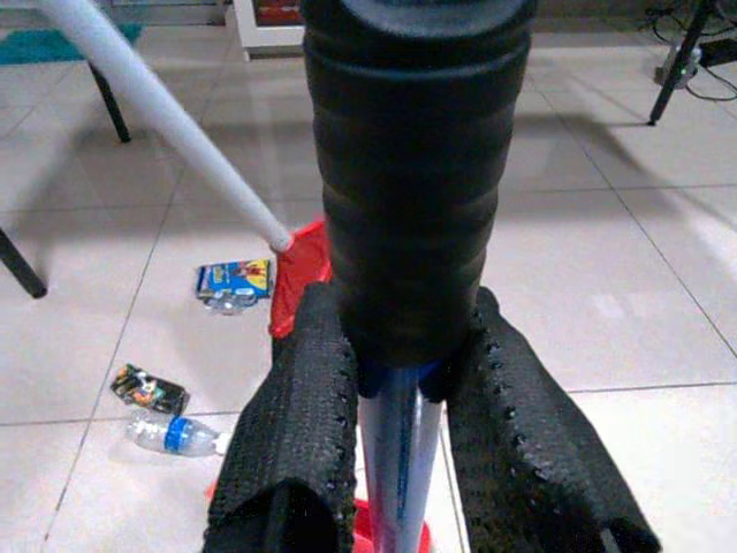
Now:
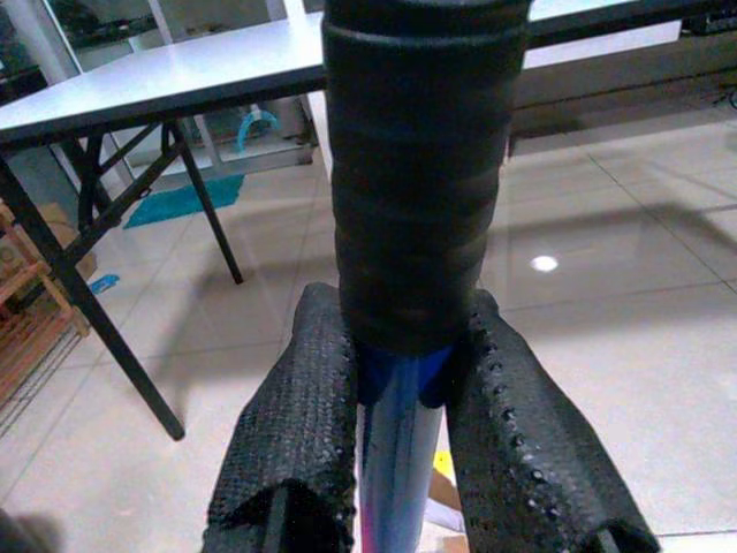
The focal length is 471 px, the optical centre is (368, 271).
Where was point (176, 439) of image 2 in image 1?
[36, 296]
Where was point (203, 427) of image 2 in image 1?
[69, 286]
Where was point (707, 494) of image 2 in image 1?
[564, 364]
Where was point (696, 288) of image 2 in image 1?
[589, 192]
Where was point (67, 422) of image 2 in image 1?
out of view
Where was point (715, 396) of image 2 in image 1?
[587, 285]
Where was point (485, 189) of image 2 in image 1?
on the gripper
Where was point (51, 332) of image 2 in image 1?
out of view
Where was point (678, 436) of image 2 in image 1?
[550, 316]
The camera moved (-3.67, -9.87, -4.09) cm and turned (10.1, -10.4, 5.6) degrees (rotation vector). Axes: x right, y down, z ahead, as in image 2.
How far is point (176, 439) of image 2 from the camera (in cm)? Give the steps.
Match in image 1: (36, 296)
Lens distortion: small
Without the rotation = (36, 296) rotated by (-10.1, 10.4, -5.6) degrees = (151, 400)
Parallax in y = 400 - 439 = -39 px
Pixels from centre = 400 - 271 = 129 px
Depth = (focal length × move down - pixels from centre × move ahead) / parallax = (471 × (-9.87) - 129 × (-4.09)) / (-39) = (-4648.77 - (-527.61)) / (-39) = -4121.16 / (-39) = 105.7 cm
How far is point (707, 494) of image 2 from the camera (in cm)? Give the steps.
Match in image 1: (564, 364)
Lens distortion: small
Without the rotation = (564, 364) rotated by (-10.1, 10.4, -5.6) degrees = (702, 442)
Parallax in y = 442 - 494 = -52 px
Pixels from centre = 442 - 271 = 171 px
Depth = (focal length × move down - pixels from centre × move ahead) / parallax = (471 × (-9.87) - 171 × (-4.09)) / (-52) = (-4648.77 - (-699.39)) / (-52) = -3949.38 / (-52) = 75.9 cm
